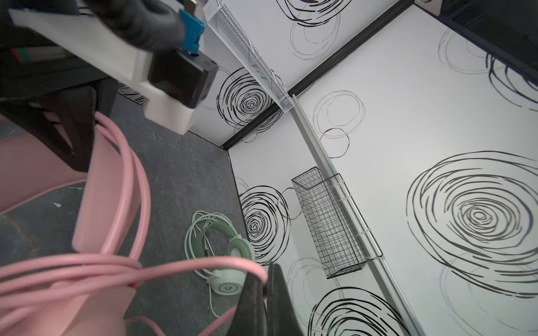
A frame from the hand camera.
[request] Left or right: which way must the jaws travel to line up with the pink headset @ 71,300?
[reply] Left.
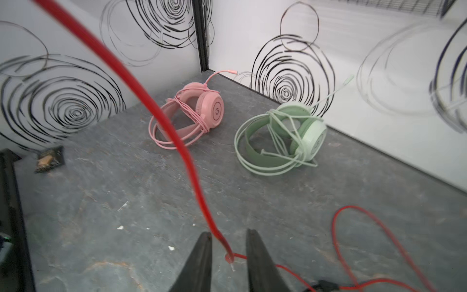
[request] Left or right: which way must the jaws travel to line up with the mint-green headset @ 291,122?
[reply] Right.
